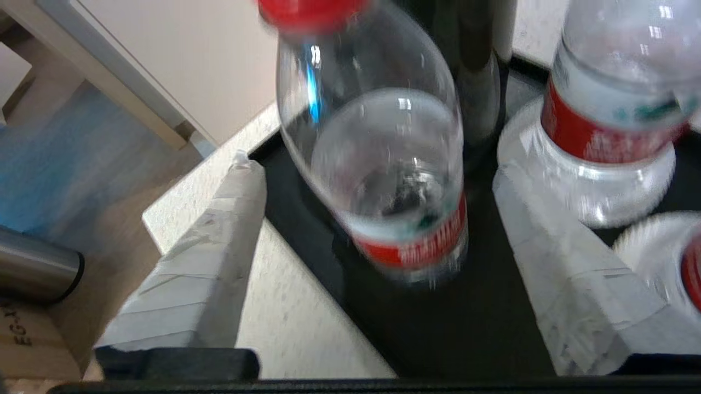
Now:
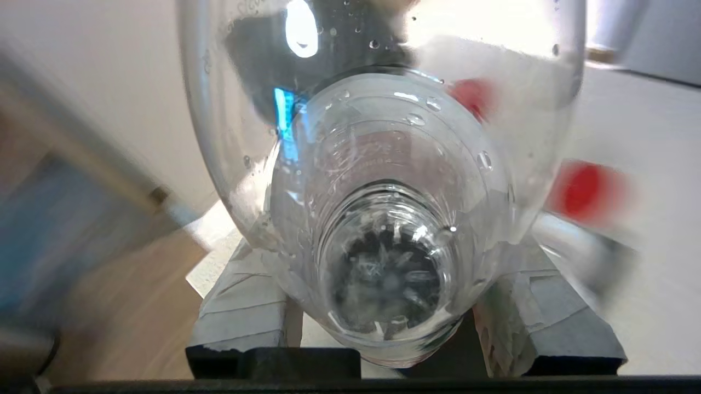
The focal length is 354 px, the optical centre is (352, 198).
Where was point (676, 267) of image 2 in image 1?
out of view
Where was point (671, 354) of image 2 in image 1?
out of view
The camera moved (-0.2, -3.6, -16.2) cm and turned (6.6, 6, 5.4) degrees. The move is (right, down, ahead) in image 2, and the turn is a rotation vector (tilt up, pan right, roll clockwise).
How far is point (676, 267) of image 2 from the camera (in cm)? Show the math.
In image 1: out of view, so can't triangulate
Depth by eye ≈ 35.3 cm
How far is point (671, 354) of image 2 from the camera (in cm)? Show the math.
In image 1: out of view, so can't triangulate
Depth by eye ≈ 31.6 cm
